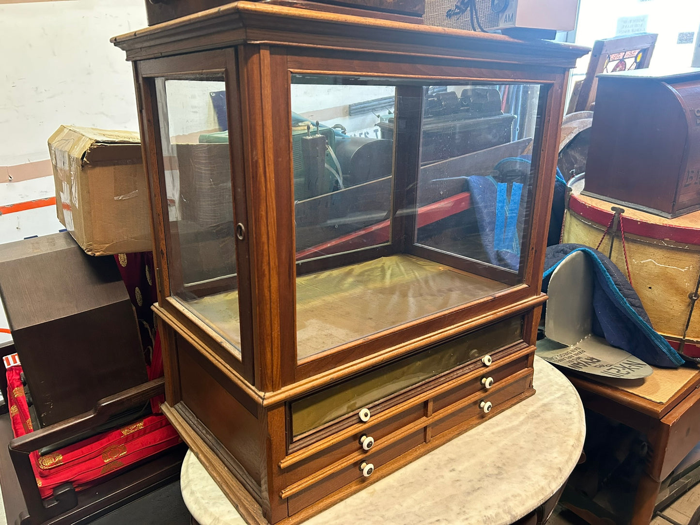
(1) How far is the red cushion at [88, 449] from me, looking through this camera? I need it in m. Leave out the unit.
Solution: 1.40
